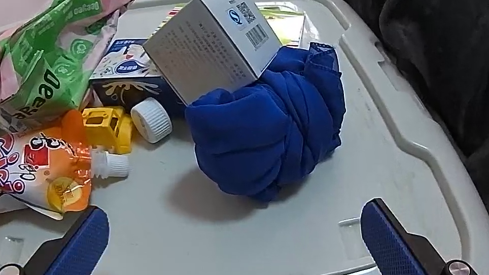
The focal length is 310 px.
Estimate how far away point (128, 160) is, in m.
0.223
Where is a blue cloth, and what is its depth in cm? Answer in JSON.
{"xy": [267, 133], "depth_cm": 15.9}
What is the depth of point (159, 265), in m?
0.169
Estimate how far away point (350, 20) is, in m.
0.348
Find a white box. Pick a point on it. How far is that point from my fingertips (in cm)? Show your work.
Where the fingertips would meet: pixel (232, 204), depth ≈ 12.9 cm
White box: pixel (211, 46), depth ≈ 18.3 cm
Forward = object depth − fingertip depth = 18.3 − 12.9 = 5.4 cm
Right of the fingertips ≈ -1.2 cm
Down from the fingertips ≈ -8.0 cm
Straight-line distance = √(forward² + right² + down²) = √(5.4² + (-1.2)² + (-8.0)²) = 9.7 cm
